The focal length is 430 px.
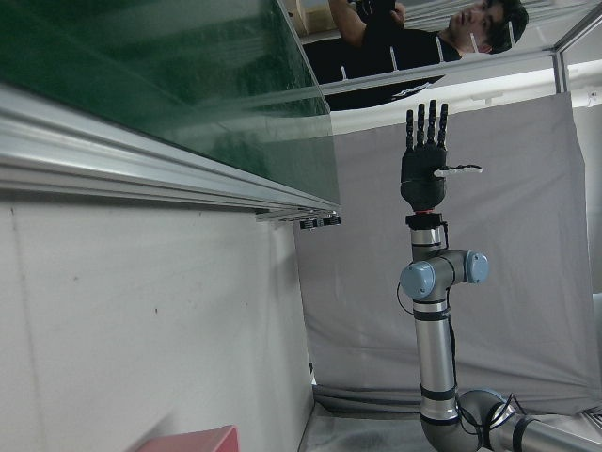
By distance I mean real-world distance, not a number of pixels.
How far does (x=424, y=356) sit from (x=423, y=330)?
2.45 inches

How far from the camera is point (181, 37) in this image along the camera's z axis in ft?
0.795

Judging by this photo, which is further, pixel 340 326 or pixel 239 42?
pixel 340 326

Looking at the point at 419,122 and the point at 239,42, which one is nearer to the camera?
the point at 239,42

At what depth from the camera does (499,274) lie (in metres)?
1.408

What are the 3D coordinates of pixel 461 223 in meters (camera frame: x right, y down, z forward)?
(0.521, -0.008, 1.425)

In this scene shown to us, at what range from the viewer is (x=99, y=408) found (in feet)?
1.429

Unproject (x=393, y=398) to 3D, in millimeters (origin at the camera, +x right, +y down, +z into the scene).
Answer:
(310, 587, 1477)

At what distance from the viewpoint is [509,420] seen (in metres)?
0.955

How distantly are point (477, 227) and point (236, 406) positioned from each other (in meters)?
0.981

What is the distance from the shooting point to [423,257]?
3.512ft

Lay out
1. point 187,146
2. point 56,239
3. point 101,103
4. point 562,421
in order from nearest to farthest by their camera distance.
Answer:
point 101,103
point 187,146
point 56,239
point 562,421

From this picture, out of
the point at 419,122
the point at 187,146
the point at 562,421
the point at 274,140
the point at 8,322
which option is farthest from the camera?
the point at 562,421

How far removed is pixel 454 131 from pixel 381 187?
0.299 meters

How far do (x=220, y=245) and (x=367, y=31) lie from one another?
117.6cm

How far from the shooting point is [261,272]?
3.499ft

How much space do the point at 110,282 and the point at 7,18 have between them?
397 millimetres

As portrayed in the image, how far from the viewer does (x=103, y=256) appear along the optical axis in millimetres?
472

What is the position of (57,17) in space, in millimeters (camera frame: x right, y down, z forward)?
(-81, -69, 143)

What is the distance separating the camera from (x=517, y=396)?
1401 millimetres

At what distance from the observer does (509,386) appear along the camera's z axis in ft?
4.610

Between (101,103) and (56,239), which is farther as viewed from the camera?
(56,239)

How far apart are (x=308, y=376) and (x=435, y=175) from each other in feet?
2.711
